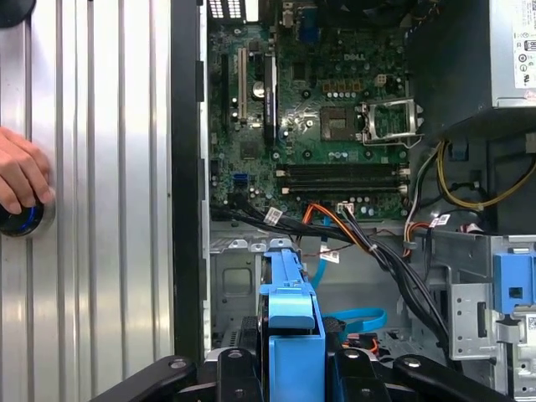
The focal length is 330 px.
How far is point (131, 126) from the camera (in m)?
0.42
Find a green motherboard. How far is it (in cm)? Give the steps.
Location: (343, 70)
Edges: (305, 206), (310, 37)
Span in pixels = sqrt((310 - 305)**2 + (206 - 37)**2) = 169 px
Physical span ~ 20.9 cm
Distance = focal length * physical span / span in pixels = 330 * 20.9 / 169 = 40.8 cm
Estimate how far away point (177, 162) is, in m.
0.25
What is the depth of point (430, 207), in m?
0.42
